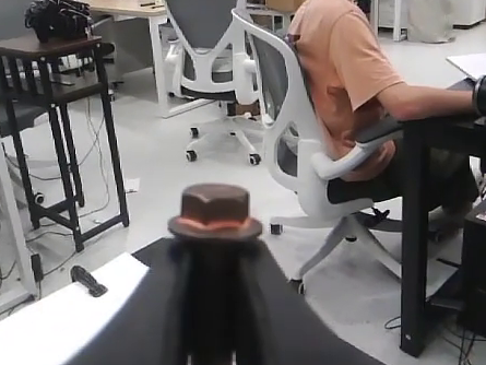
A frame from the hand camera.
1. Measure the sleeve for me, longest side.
21 cm
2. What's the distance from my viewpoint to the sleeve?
135 cm
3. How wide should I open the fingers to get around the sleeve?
12 cm
